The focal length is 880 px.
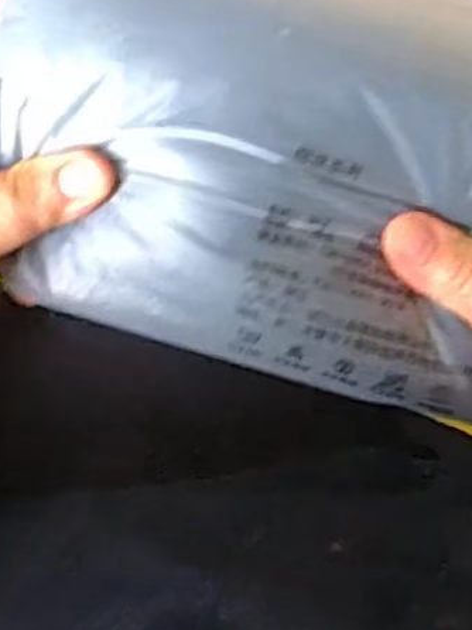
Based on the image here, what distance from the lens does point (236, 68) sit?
0.29 m

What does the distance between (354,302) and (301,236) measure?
0.098 feet

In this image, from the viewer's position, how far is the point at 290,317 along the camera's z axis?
31.0cm

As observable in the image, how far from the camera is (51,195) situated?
0.31m

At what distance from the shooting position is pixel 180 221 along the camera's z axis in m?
0.31

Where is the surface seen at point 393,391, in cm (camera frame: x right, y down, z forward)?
(5.7, 2.7, 31.6)

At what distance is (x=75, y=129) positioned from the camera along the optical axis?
30.6cm

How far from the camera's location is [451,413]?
0.32 metres

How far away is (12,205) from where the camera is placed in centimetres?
30.4

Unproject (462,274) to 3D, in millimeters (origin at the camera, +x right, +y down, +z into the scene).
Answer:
(80, -14, 307)

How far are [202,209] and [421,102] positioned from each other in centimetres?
8.3

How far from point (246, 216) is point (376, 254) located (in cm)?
5.1

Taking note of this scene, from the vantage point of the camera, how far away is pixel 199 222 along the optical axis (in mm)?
308

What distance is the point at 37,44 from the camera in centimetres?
29.6

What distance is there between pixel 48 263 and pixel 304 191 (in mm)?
98

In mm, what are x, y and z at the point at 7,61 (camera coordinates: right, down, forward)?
(-78, -87, 300)

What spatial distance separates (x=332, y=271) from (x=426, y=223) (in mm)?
37

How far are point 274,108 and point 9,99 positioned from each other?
93 millimetres
